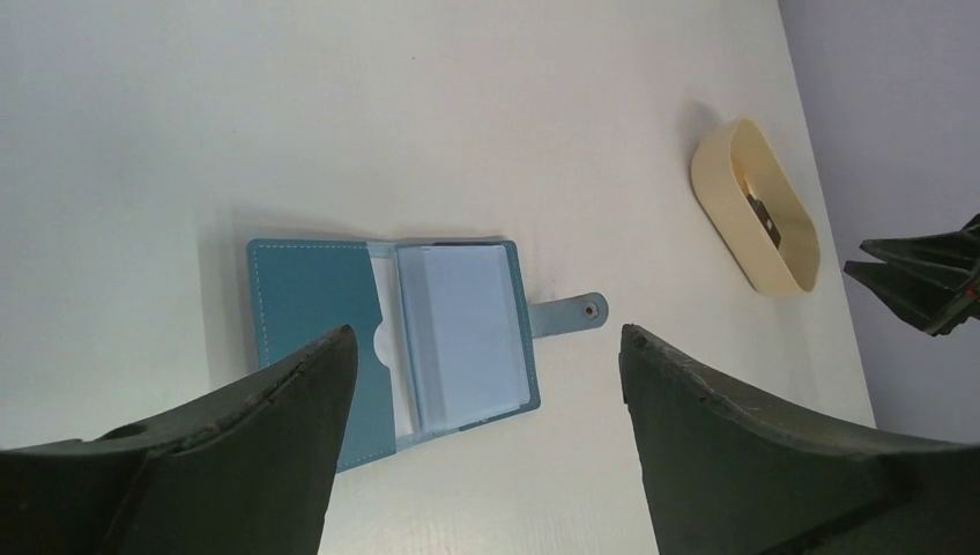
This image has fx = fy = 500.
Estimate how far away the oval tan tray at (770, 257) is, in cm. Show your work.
True span ≈ 18.1 cm
Opposite edges: (711, 132), (801, 293)
Span in the image = √((801 - 711)² + (293 - 132)²) = 184 px
Depth = focal length × true span / span in the image = 500 × 18.1 / 184 = 49.2 cm
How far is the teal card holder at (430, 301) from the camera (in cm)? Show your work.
True span ≈ 10.2 cm
Opposite edges: (426, 440), (427, 245)
Span in the image = √((427 - 426)² + (440 - 245)²) = 195 px
Depth = focal length × true span / span in the image = 500 × 10.2 / 195 = 26.2 cm
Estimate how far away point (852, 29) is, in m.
0.712
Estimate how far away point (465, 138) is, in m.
0.311
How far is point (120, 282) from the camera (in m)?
0.189
